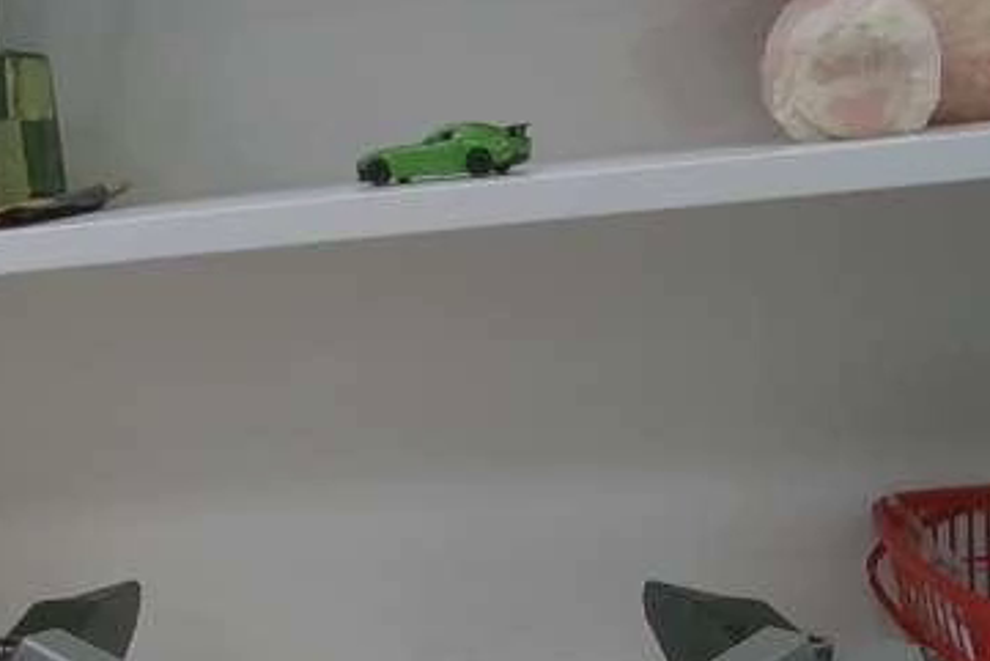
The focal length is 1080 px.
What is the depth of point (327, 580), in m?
0.742
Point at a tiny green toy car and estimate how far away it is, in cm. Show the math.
Position in the image: (445, 157)
Edges: (358, 160), (530, 144)
Size in pixels = sqrt((530 - 358)**2 + (160 - 144)**2) = 173 px
Physical size ~ 7.9 cm
Distance = focal length * physical size / size in pixels = 1080 * 7.9 / 173 = 49.3 cm
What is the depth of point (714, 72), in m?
0.649
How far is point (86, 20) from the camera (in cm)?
68.5
